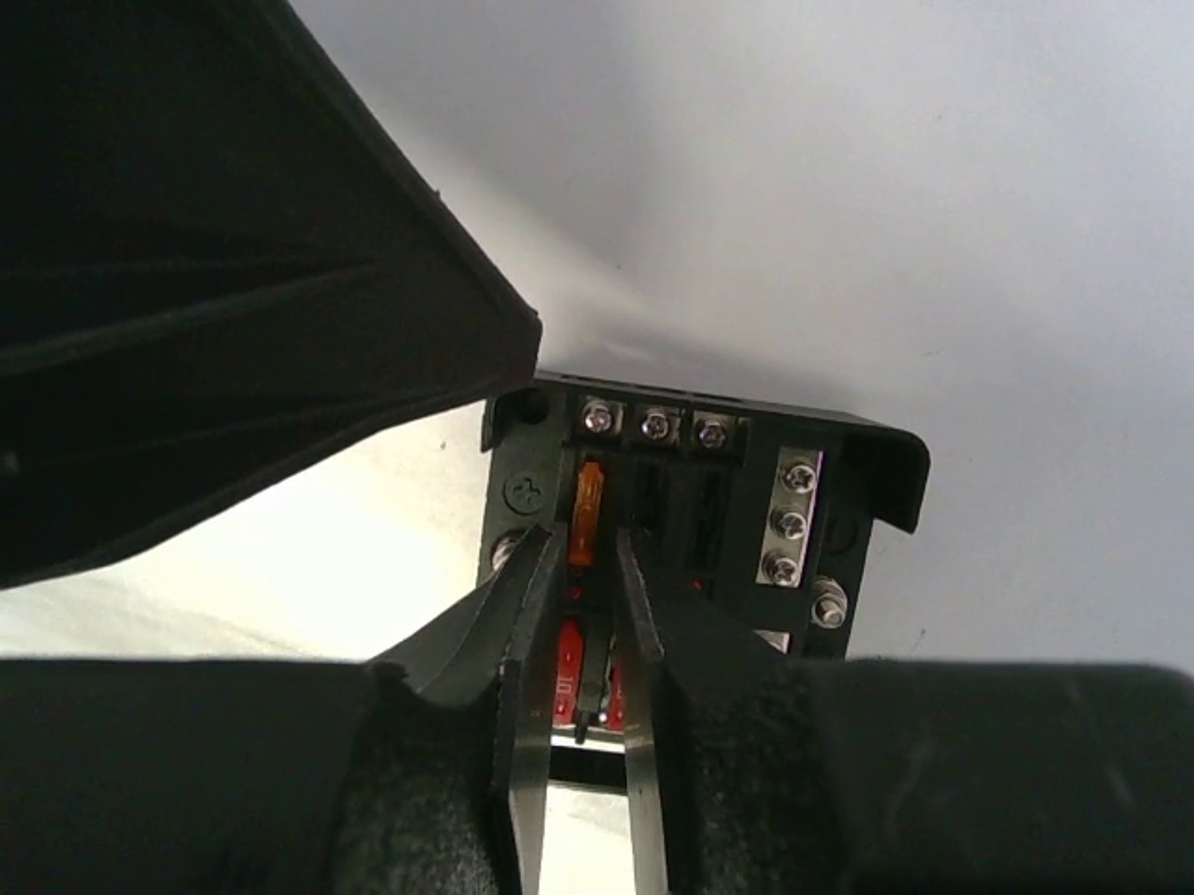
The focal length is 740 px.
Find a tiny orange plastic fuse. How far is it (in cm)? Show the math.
Position in the image: (586, 508)
Edge pixels: (579, 565), (592, 461)
Apparent size = √((592 − 579)² + (565 − 461)²) = 105 px
Physical size ≈ 2.1 cm
Distance = focal length × physical size ÷ apparent size = 740 × 2.1 ÷ 105 = 14.8 cm
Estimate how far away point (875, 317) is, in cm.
17.0
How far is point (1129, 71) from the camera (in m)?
0.16
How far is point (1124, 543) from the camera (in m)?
0.18
